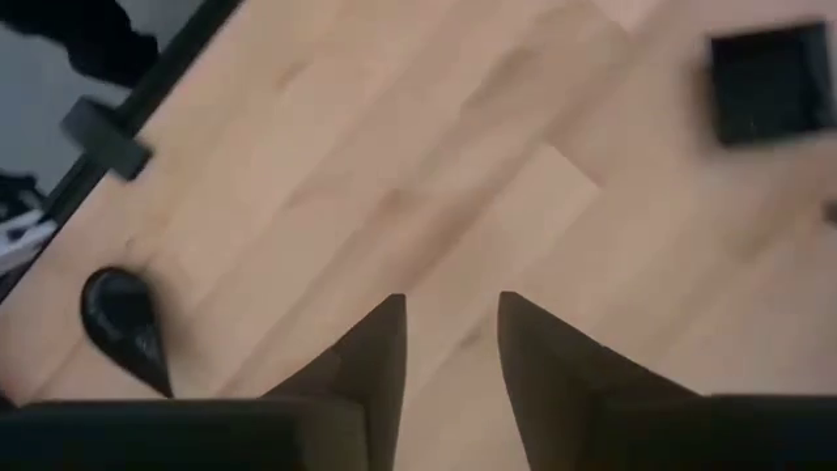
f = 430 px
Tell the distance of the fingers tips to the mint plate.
Mint plate not visible
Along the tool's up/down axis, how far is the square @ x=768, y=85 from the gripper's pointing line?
53 millimeters up
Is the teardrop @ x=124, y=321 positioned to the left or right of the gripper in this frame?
Left
